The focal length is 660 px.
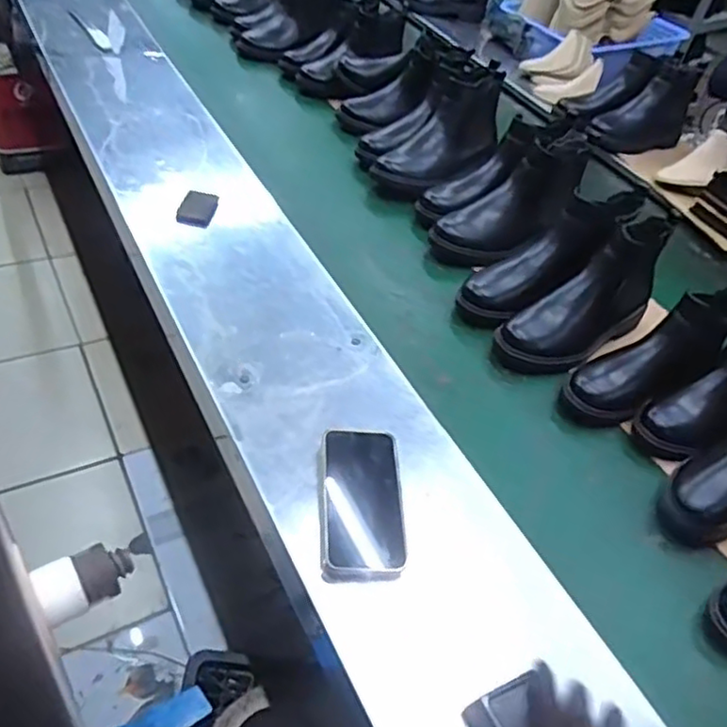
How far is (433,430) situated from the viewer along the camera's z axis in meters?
0.756

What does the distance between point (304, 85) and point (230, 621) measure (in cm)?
111.9

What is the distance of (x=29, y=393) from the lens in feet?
5.522

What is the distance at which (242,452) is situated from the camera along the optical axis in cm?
69.8

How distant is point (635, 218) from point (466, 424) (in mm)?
389

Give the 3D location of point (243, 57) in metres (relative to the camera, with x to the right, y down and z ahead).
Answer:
(-0.280, -0.712, 1.532)

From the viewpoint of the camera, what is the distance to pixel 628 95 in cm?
135.8

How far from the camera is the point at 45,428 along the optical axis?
1600 mm

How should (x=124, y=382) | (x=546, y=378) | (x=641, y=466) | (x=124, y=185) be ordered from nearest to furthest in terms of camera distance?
(x=641, y=466) → (x=546, y=378) → (x=124, y=185) → (x=124, y=382)

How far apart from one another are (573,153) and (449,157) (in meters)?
0.245

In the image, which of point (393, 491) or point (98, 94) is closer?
point (393, 491)

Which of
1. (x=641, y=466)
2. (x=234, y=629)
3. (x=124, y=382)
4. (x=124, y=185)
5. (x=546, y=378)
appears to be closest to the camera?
(x=641, y=466)

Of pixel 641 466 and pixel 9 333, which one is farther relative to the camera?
pixel 9 333

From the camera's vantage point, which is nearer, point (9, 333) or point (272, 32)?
point (272, 32)

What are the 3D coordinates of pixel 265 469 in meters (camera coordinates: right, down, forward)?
(-0.103, 0.111, 0.687)

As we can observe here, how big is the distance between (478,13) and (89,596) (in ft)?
6.299

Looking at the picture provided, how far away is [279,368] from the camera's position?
79.3cm

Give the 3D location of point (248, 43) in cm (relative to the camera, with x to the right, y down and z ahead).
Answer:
(-27.1, -75.1, 154.4)

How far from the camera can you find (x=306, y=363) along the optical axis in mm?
804

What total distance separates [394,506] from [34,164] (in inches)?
89.09

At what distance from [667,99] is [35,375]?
1639mm

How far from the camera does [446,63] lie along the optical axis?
127.1cm

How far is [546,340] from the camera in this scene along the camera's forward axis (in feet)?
2.971
